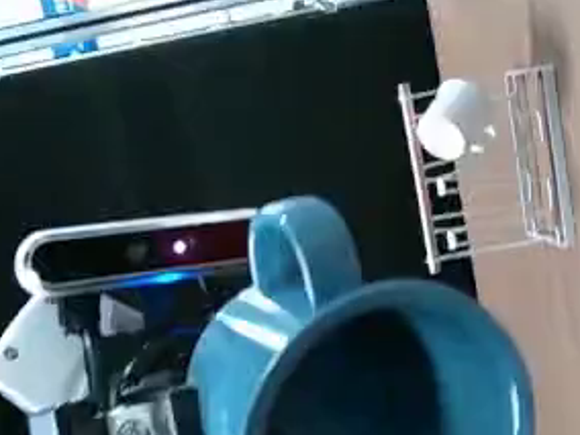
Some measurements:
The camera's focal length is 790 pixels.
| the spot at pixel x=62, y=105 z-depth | 1.47m |
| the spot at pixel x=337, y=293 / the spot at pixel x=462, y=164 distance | 1.23m |
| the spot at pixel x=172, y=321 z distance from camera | 0.31m |
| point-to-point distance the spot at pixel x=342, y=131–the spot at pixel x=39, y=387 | 1.21m |
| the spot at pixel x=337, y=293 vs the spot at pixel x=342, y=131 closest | The spot at pixel x=337, y=293 |
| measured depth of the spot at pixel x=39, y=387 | 0.32m |
